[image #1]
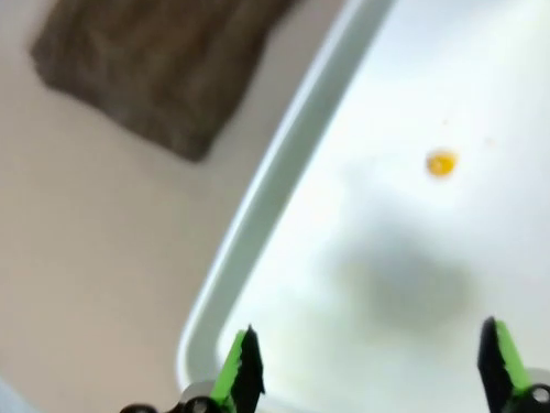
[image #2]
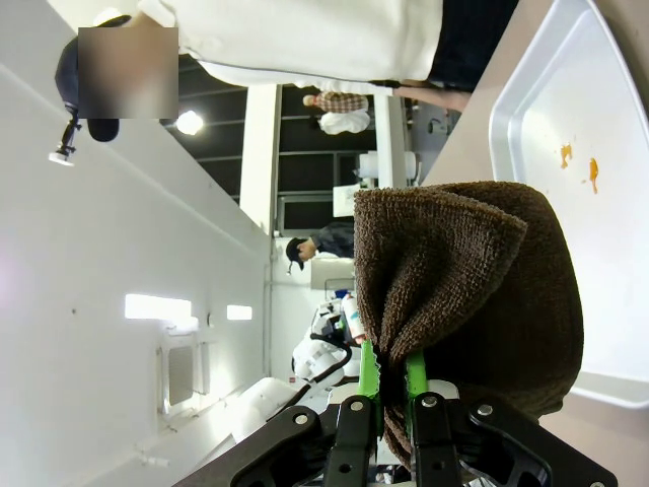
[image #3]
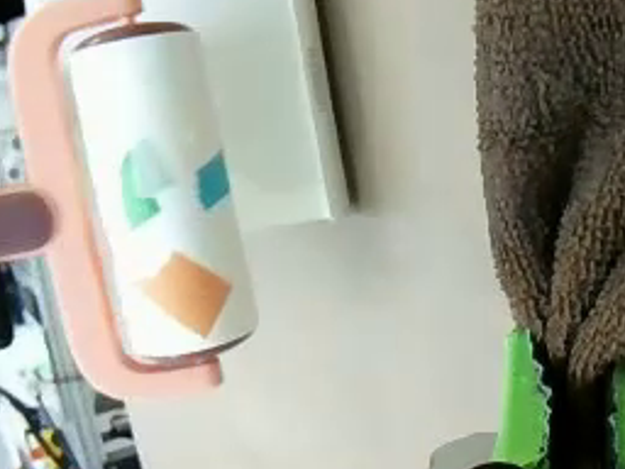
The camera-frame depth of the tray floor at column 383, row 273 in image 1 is 20.6 cm.
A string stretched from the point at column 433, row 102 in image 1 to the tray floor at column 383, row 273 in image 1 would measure 9.4 cm.
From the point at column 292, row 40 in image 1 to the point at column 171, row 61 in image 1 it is 6.8 cm.
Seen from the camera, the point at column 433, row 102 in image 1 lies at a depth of 19.5 cm.
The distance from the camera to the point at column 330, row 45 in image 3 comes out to 32.1 cm.
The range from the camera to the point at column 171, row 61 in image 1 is 21.0 cm.
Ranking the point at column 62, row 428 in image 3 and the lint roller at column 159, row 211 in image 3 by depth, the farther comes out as the point at column 62, row 428 in image 3.
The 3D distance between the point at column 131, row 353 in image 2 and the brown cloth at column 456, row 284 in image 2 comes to 270.6 cm.
